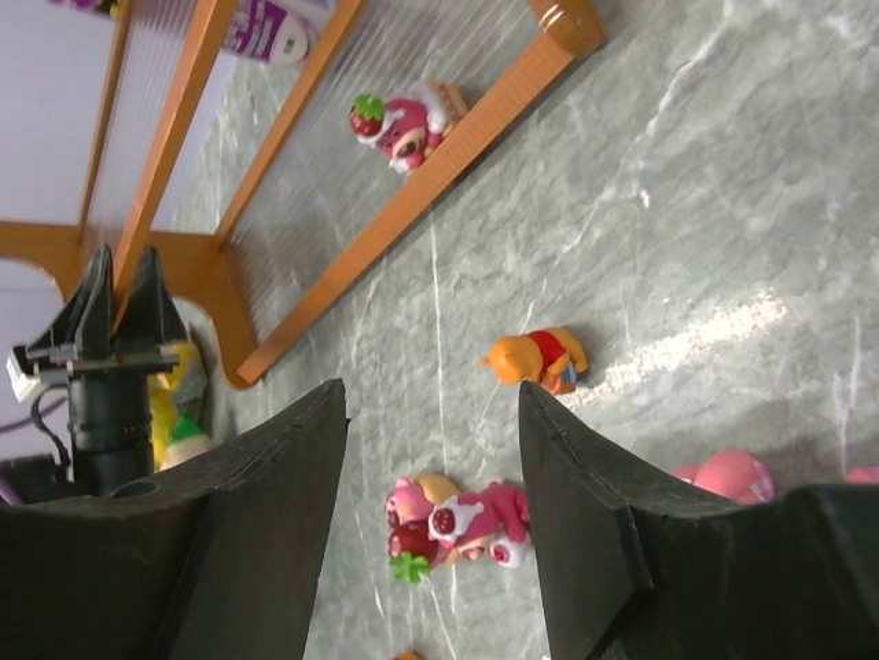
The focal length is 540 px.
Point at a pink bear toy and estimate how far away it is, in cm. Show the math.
Pixel: (474, 523)
Endpoints: (473, 558), (489, 484)
Size in pixels = √((489 - 473)² + (558 - 484)²) = 76 px
True size ≈ 4.1 cm
Distance = focal length · true size / size in pixels = 540 · 4.1 / 76 = 29.1 cm
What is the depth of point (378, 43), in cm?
40.2
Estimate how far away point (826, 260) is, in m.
0.199
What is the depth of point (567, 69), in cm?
28.0
